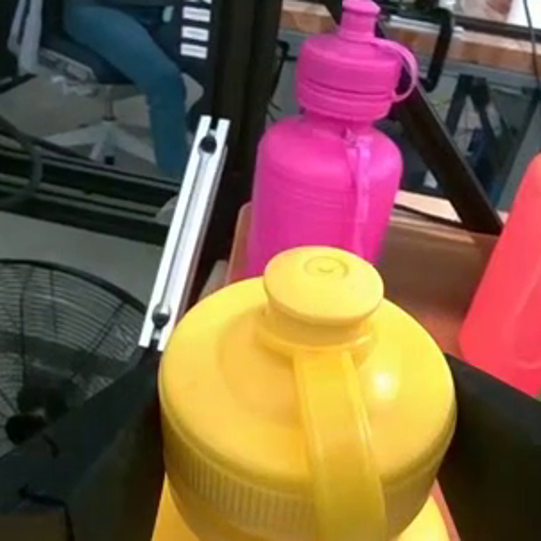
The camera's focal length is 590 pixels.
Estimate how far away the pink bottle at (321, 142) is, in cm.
28.2
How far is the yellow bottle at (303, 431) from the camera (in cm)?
8.7
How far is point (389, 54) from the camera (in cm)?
24.4
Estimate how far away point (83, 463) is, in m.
0.07
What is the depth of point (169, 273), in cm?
36.1
